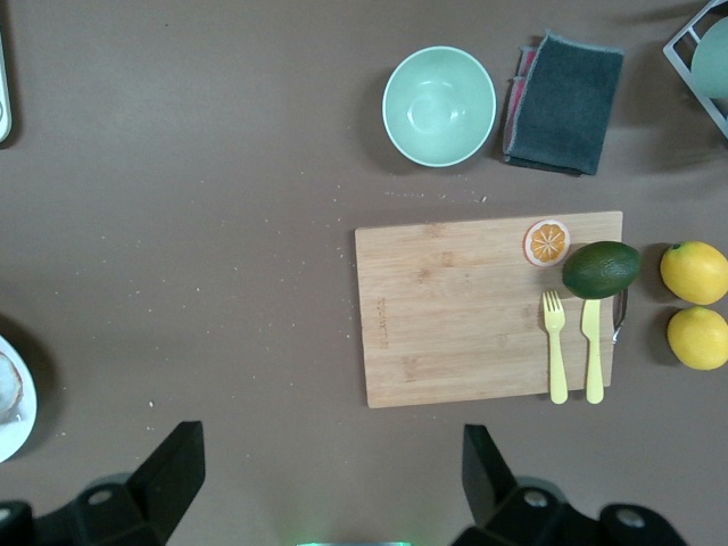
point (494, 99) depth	459 mm
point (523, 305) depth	556 mm
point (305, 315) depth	560 mm
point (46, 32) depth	474 mm
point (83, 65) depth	482 mm
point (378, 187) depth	527 mm
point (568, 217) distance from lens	533 mm
